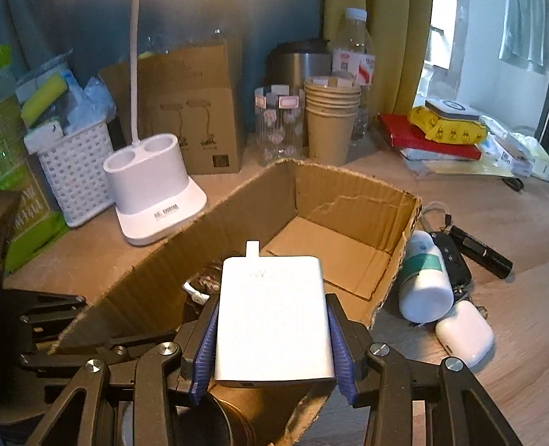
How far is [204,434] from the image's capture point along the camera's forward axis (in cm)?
7.3

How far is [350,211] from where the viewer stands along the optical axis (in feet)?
0.73

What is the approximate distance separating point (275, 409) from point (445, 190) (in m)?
0.34

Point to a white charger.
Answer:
(274, 318)

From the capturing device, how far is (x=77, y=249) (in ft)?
0.79

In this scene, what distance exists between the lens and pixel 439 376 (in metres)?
0.06

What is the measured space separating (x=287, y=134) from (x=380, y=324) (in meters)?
0.24

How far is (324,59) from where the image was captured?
307 millimetres

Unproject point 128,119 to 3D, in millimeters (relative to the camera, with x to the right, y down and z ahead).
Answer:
(-191, -137, 282)

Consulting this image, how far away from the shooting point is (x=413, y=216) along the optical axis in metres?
0.17

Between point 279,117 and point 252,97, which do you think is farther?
point 252,97

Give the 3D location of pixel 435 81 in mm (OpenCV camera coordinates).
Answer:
(1340, -1189, 1613)

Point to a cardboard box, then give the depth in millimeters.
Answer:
(343, 205), 224 millimeters

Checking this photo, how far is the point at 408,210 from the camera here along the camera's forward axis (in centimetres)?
18.5

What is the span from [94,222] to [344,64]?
1.329 ft

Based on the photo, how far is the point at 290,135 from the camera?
1.019 ft

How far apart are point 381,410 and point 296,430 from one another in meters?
0.04

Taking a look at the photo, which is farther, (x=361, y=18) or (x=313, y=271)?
(x=361, y=18)
